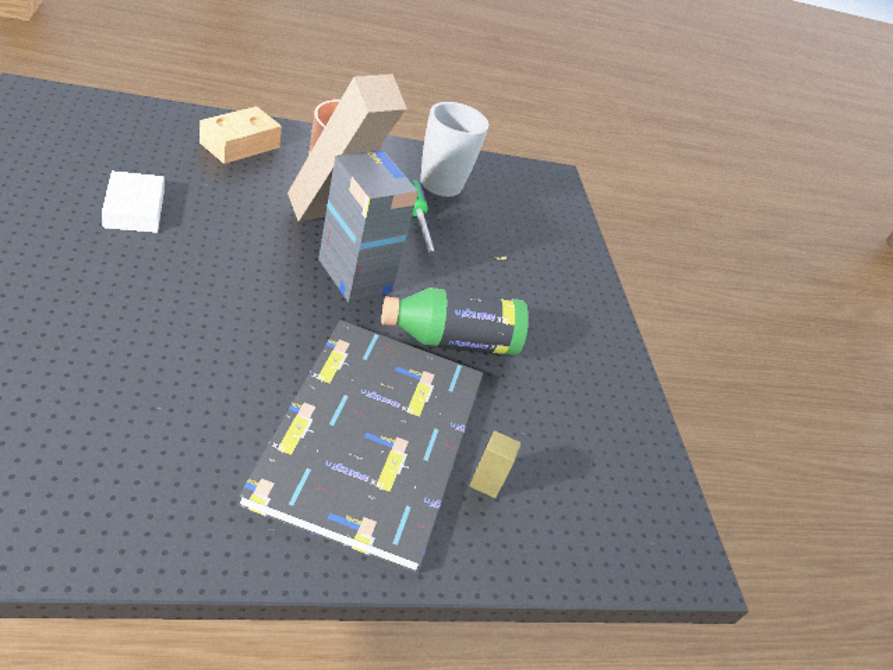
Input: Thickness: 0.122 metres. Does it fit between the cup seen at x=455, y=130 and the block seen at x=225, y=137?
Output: yes
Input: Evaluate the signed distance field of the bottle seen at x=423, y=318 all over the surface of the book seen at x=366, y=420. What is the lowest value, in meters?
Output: 0.010
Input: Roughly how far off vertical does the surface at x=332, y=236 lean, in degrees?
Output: 0
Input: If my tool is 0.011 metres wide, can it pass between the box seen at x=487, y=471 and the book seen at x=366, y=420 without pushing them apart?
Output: yes
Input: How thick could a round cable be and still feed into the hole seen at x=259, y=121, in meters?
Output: 0.026
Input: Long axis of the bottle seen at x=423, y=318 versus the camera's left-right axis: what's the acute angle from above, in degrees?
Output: 4
